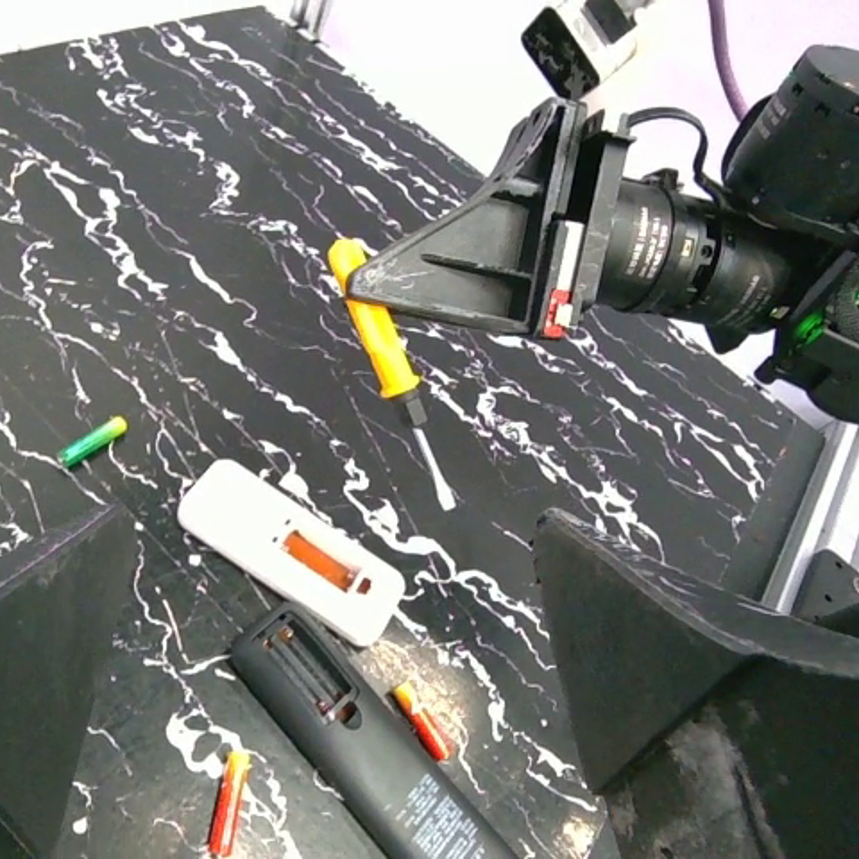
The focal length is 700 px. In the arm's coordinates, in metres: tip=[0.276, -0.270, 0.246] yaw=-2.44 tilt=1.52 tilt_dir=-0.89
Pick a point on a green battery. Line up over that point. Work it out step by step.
Green battery: at (106, 433)
Where the gripper would land: (185, 764)
Offset right in the picture: about -0.070 m
Offset up in the picture: about 0.169 m
Picture right, in the arm's axes = (cos(yaw), sin(yaw)) = (cos(-2.44), sin(-2.44)) = (-0.764, -0.645)
Picture up, in the arm's axes = (-sin(yaw), cos(yaw)) = (0.645, -0.764)
Move = offset right * picture right + offset up * picture up = -0.070 * (-0.764, -0.645) + 0.169 * (0.645, -0.764) = (0.162, -0.084) m
Goal = tip + move = (0.276, -0.270) + (0.162, -0.084) = (0.438, -0.354) m
Distance to move = sqrt(0.162^2 + (-0.084)^2) = 0.182 m
Already lined up (within 0.02 m)? 0.182 >= 0.02, so no
